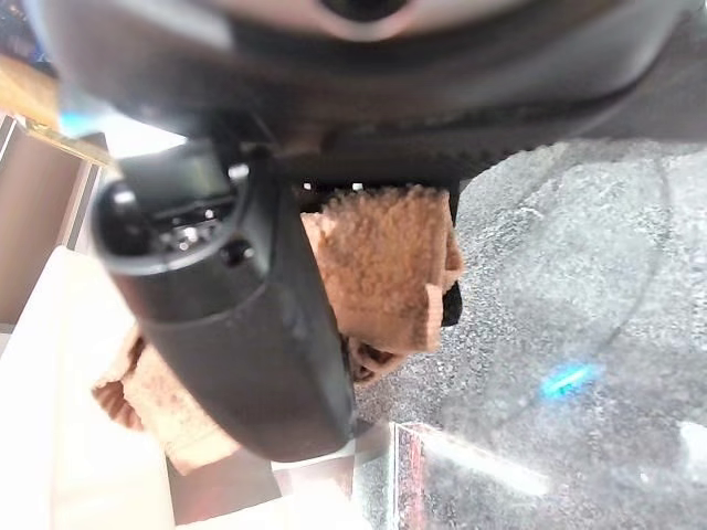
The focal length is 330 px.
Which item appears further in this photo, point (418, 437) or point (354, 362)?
point (418, 437)

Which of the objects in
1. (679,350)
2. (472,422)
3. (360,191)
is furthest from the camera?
(472,422)

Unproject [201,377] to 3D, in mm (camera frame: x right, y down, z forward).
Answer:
(-31, 21, 68)

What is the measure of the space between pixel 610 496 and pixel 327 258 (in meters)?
0.445

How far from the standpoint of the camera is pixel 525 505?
39.3 centimetres

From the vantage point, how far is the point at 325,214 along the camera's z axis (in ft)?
0.349

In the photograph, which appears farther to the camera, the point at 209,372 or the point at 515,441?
the point at 515,441

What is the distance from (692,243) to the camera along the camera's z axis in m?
0.354

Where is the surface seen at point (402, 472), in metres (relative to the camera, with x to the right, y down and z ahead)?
(0.073, 0.287, 0.488)

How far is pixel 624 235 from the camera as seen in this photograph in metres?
0.394

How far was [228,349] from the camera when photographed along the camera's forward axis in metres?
0.064

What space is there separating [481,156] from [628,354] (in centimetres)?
42.0

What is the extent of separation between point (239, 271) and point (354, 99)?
0.033 metres

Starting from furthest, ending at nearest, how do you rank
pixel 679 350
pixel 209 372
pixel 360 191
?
pixel 679 350, pixel 360 191, pixel 209 372

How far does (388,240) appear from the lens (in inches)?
3.98

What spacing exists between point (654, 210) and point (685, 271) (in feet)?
0.252

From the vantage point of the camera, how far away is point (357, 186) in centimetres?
10.0

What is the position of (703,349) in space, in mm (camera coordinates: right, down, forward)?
(354, 75, 332)

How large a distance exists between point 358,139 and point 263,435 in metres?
0.074

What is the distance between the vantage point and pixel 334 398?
0.087 metres

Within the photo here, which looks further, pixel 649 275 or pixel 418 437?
pixel 418 437

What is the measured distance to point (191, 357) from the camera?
0.064 m

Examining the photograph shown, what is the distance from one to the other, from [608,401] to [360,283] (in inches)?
16.15
